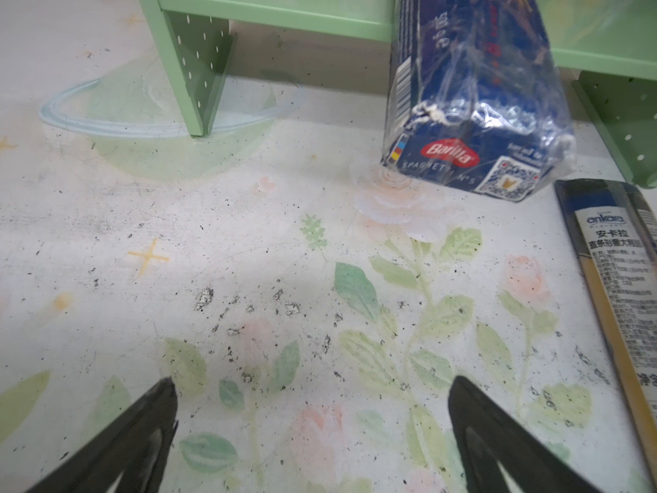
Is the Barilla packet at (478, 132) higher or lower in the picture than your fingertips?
higher

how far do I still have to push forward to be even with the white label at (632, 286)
12.7 cm

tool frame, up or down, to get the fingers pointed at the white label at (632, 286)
down

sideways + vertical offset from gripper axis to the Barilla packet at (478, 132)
6.4 cm to the right and 7.4 cm up

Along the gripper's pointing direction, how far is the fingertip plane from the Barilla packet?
5.2 cm

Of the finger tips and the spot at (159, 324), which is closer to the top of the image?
the spot at (159, 324)

